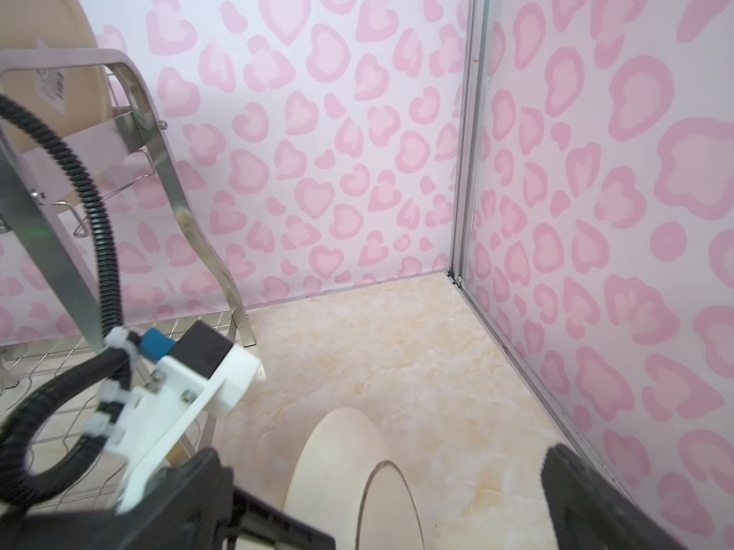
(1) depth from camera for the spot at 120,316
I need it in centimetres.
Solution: 19.2 centimetres
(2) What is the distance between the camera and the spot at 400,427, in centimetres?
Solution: 43.6 centimetres
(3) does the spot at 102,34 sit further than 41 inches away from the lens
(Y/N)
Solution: N
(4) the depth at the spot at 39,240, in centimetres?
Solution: 19.2 centimetres
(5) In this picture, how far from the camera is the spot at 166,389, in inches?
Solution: 6.9 inches
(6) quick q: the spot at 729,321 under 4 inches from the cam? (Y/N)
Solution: N
